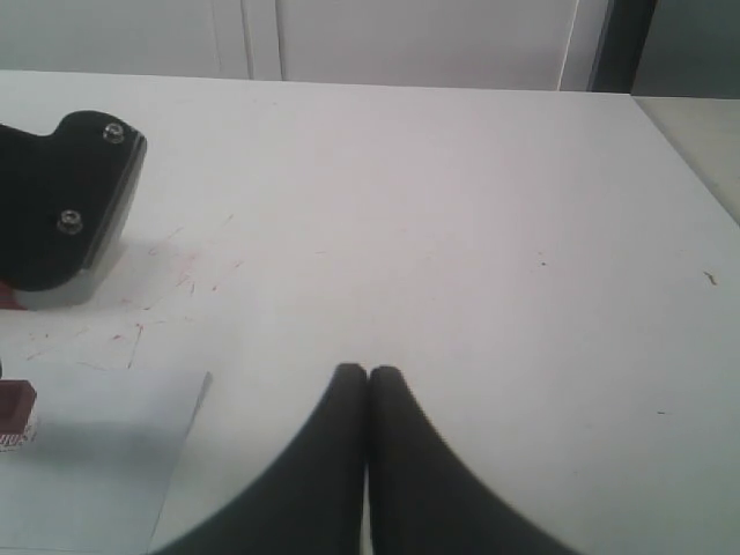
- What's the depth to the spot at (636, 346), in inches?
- Approximately 13.6 inches.
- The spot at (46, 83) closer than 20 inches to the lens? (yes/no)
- No
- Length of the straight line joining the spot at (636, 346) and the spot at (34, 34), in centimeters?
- My estimate is 96.7 centimeters.
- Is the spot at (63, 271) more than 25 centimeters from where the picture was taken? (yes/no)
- No
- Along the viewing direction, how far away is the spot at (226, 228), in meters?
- The spot at (226, 228) sits about 0.448 meters away.
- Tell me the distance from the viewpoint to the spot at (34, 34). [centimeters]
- Estimated at 89.9 centimeters.
